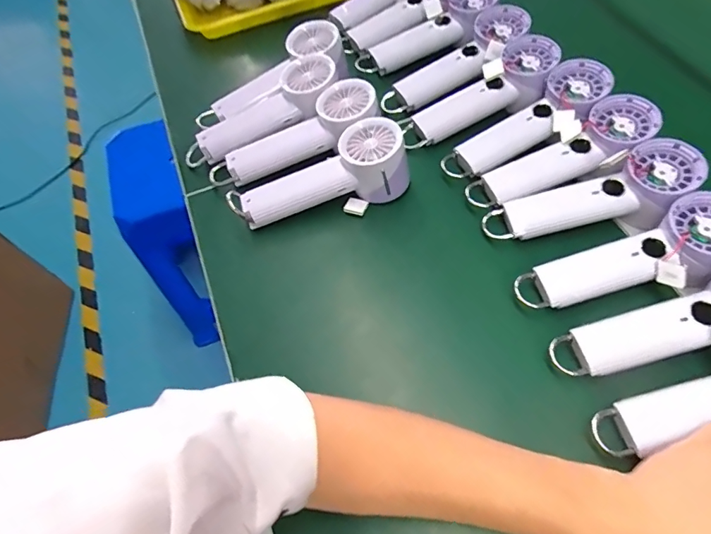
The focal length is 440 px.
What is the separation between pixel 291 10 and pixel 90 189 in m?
1.112

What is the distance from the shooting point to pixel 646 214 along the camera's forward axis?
0.395 meters

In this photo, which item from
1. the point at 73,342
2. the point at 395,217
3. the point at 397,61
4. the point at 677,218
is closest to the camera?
the point at 677,218

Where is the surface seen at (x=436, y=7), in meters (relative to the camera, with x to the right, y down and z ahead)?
(0.104, -0.334, 0.562)

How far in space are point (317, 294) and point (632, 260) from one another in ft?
0.952

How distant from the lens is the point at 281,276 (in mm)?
457

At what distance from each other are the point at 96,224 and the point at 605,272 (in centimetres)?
138.0

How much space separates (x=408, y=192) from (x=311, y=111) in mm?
139

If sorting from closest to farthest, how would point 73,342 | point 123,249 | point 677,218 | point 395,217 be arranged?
point 677,218
point 395,217
point 73,342
point 123,249

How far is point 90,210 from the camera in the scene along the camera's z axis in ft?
4.499

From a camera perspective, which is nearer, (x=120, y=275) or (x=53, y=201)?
(x=120, y=275)

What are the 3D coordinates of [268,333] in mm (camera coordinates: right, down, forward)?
(-84, 65, 436)

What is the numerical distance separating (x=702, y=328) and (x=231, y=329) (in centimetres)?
40.6

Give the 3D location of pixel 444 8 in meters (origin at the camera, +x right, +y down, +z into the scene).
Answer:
(0.114, -0.330, 0.557)

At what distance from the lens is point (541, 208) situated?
1.358ft

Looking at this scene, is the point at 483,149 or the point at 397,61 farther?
the point at 397,61

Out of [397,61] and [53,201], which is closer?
[397,61]

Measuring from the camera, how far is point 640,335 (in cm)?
33.8

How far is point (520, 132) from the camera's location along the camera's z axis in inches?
17.88

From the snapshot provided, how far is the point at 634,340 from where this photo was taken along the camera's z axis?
13.35 inches

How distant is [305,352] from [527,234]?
0.243 metres

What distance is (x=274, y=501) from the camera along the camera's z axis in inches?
10.03

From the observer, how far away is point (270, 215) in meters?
0.449
